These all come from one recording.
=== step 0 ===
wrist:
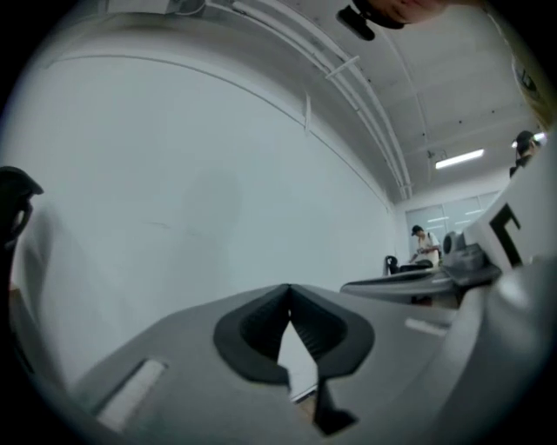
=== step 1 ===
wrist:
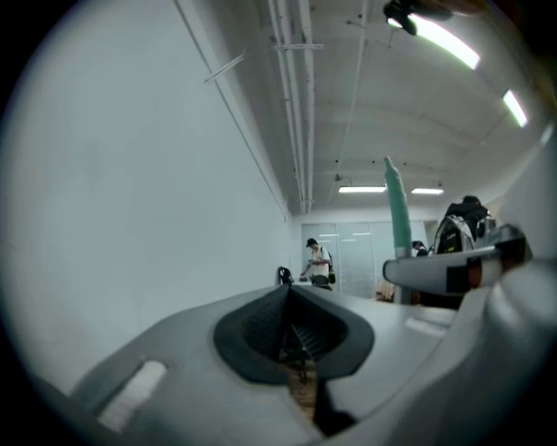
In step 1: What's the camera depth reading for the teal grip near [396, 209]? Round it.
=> 5 inches
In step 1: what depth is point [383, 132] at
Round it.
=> 83 inches
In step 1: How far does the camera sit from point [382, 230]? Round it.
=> 138 inches
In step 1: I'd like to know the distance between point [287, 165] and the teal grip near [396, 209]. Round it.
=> 130 inches
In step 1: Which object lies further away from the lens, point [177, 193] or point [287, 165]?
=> point [287, 165]
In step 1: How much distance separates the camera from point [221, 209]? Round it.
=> 28 inches
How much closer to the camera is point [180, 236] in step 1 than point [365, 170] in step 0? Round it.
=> 57 inches
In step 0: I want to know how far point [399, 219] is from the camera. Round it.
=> 115 inches
